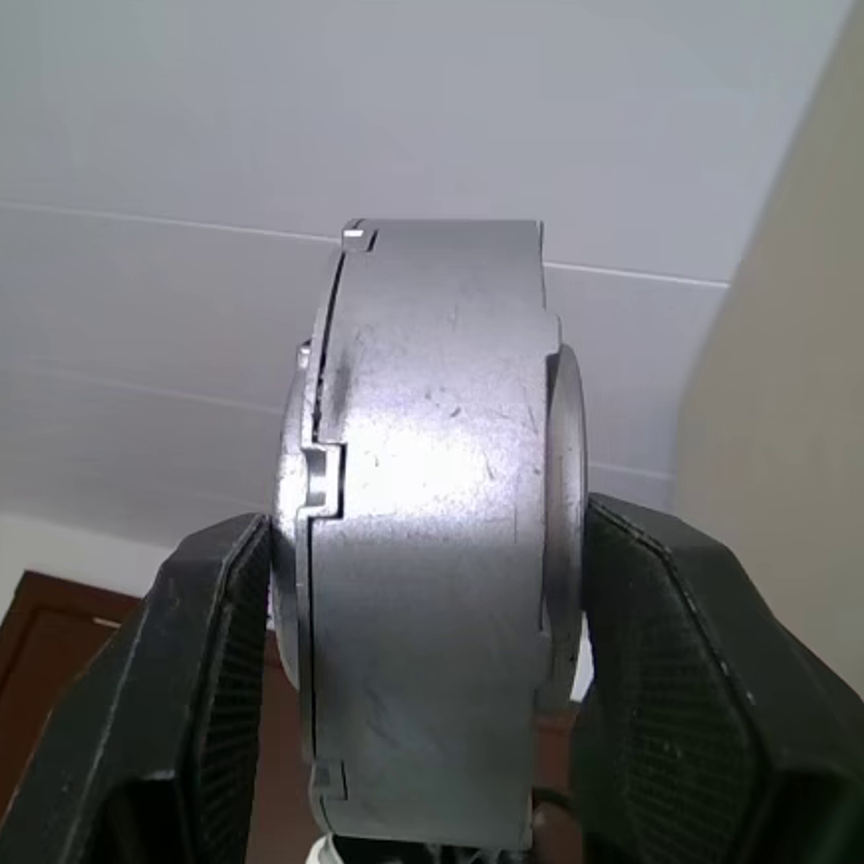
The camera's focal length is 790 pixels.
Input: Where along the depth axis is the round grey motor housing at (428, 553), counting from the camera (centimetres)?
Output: 9.2cm
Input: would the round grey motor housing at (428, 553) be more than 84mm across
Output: no
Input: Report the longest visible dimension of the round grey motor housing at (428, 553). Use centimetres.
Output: 8.6cm
